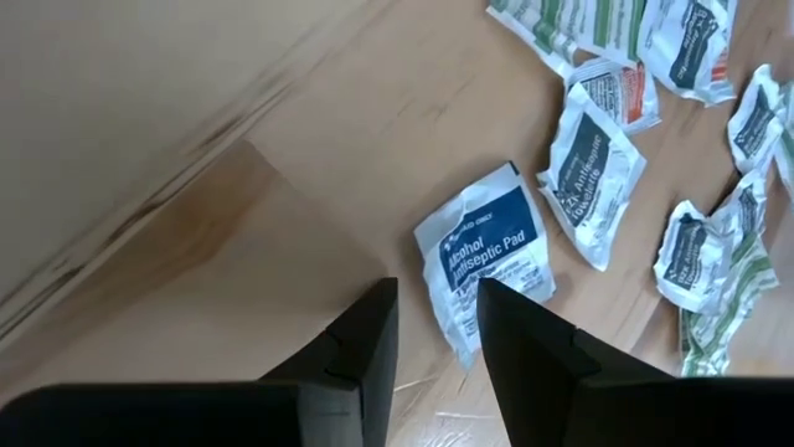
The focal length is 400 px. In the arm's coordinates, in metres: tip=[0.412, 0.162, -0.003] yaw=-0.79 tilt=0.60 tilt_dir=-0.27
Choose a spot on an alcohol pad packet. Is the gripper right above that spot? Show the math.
Alcohol pad packet: pixel (488, 253)
Going straight down, the gripper lands at: (428, 286)
Error right in the picture ≈ 0.020 m
Error up in the picture ≈ 0.009 m
Picture right, in the arm's axes = (cos(yaw), sin(yaw)) = (cos(-0.79), sin(-0.79)) = (0.704, -0.710)
Picture up, in the arm's axes = (-sin(yaw), cos(yaw)) = (0.710, 0.704)
Move = error right * picture right + error up * picture up = 0.020 * (0.704, -0.710) + 0.009 * (0.710, 0.704) = (0.020, -0.008) m
Goal = tip + move = (0.412, 0.162) + (0.020, -0.008) = (0.432, 0.154) m
Length of the move = sqrt(0.020^2 + (-0.008)^2) = 0.022 m
Lined up (within 0.02 m)? 0.022 >= 0.02, so no
